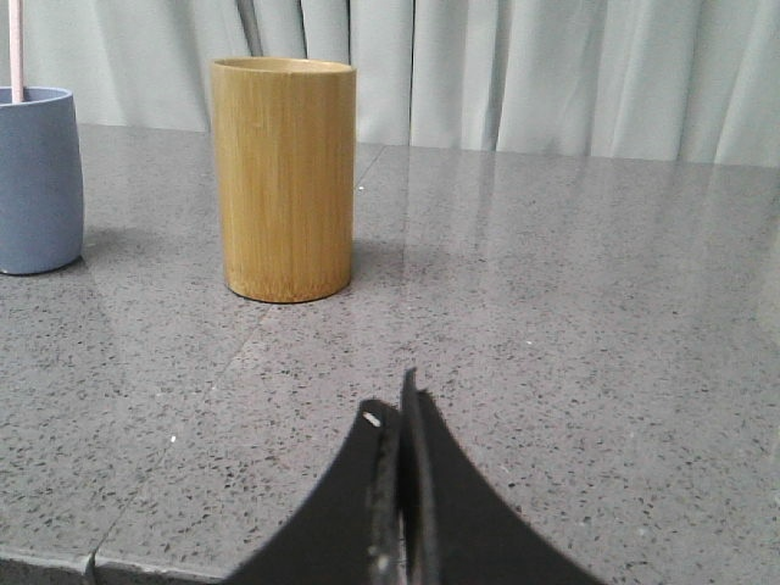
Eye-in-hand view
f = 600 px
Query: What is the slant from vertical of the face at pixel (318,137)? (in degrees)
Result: Approx. 0 degrees
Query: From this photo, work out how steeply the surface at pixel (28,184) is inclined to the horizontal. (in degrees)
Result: Approx. 82 degrees
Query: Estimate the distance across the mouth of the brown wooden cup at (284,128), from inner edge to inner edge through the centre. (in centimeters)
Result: Approx. 7.5 cm
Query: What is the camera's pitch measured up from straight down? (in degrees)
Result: Approx. 64 degrees
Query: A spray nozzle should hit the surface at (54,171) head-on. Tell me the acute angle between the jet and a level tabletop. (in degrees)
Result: Approx. 6 degrees
